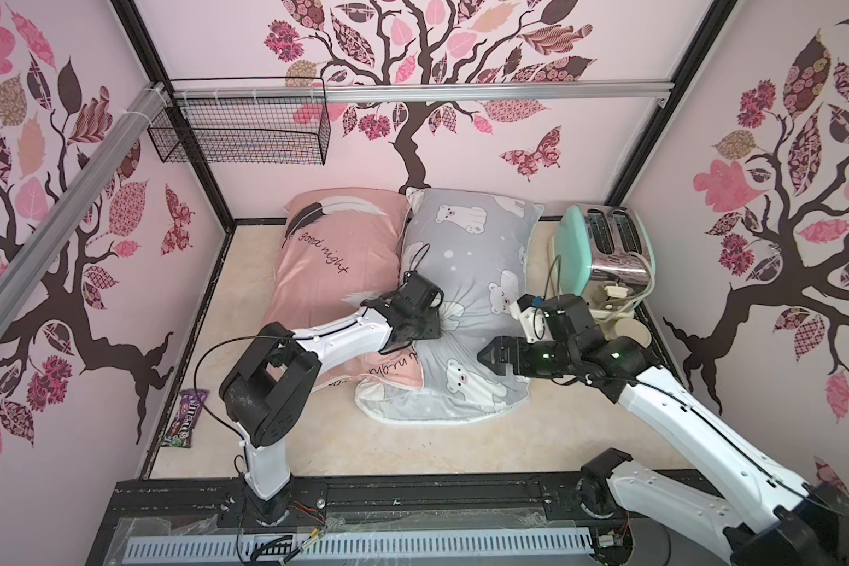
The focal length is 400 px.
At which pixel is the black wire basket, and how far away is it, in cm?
(276, 132), 81.9 cm
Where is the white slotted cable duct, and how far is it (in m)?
(317, 543), 0.713 m
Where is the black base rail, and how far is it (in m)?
(322, 503), 0.743 m
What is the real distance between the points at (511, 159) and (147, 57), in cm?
92.7
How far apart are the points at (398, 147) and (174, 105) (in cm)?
55.7
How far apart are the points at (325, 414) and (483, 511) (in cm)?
36.8
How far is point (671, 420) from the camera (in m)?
0.48
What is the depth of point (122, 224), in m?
0.81
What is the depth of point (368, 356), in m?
0.83
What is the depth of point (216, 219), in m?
1.22
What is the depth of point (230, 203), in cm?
123.0
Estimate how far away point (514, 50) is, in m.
0.90
